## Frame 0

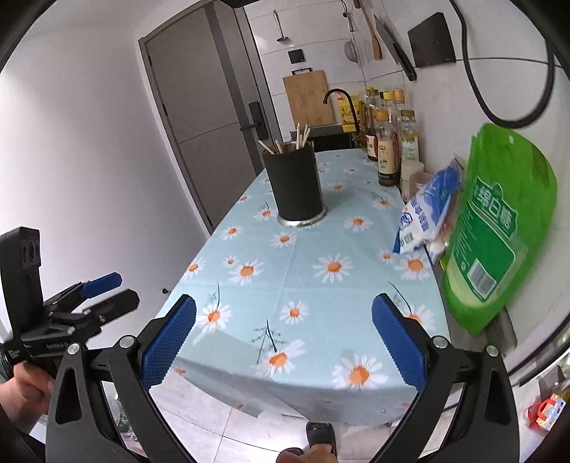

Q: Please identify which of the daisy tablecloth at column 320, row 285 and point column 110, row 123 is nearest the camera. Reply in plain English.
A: It's the daisy tablecloth at column 320, row 285.
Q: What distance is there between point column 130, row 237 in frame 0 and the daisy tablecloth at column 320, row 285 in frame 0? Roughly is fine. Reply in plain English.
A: Estimated: 148 cm.
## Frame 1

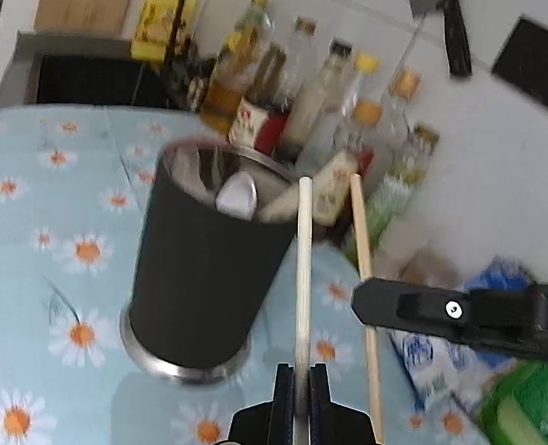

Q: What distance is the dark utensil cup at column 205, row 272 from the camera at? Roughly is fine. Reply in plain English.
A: The dark utensil cup at column 205, row 272 sits about 24 cm away.
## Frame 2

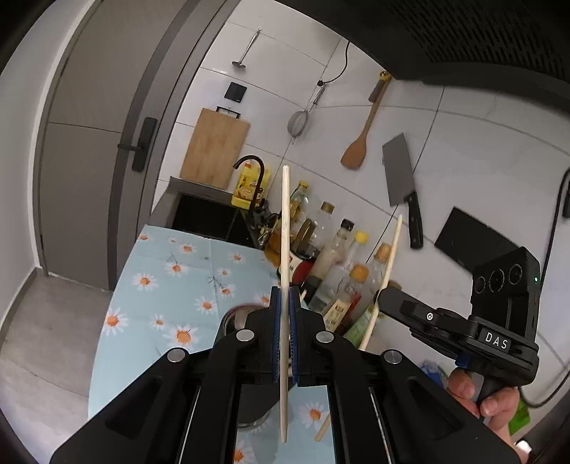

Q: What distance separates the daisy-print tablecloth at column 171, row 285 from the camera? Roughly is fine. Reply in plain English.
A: Looks like 43 cm.
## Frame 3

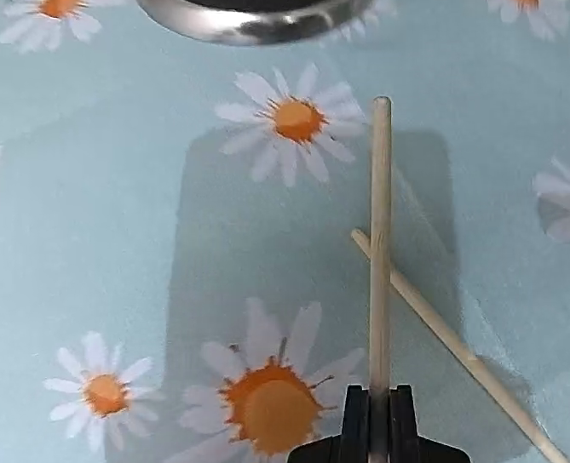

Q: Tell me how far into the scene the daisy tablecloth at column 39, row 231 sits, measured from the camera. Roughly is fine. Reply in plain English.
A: It's 17 cm away.
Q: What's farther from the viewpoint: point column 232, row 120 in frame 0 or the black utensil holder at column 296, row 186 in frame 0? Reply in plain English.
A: I think point column 232, row 120 in frame 0.
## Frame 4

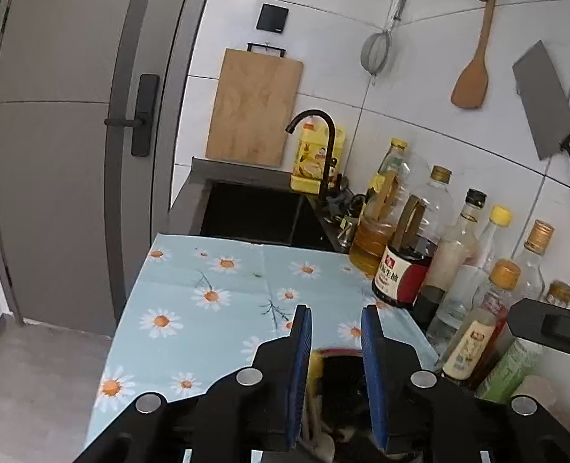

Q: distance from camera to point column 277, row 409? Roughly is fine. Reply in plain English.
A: 7 cm from the camera.
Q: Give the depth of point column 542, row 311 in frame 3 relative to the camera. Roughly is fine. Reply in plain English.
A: Maybe 17 cm.
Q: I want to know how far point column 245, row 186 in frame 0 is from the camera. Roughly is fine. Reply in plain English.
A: About 169 cm.
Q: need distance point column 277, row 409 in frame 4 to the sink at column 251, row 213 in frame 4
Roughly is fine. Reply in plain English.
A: Just about 102 cm.
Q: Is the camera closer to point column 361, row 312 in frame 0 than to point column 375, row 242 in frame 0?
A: yes
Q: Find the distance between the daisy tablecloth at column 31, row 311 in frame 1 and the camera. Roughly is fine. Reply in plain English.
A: 30 cm or so.
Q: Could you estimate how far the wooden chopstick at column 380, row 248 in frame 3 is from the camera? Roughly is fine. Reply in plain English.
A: The depth is 14 cm.
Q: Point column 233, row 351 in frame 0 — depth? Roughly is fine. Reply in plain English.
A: It's 26 cm away.
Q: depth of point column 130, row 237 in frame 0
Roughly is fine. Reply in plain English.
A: Looks like 127 cm.
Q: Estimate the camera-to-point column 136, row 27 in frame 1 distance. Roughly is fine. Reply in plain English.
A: It's about 100 cm away.
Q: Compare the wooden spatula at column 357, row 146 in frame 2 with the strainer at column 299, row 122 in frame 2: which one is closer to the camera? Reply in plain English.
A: The wooden spatula, by the look of it.
